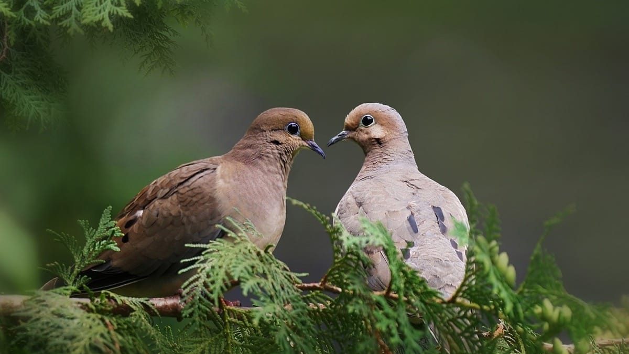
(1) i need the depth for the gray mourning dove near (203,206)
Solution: 65.2 centimetres
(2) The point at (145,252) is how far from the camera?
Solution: 64.9 centimetres
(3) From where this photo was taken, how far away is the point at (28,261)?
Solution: 76.9 centimetres
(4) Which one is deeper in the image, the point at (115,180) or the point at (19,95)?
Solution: The point at (115,180)
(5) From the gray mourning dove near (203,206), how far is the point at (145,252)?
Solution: 4.9 centimetres
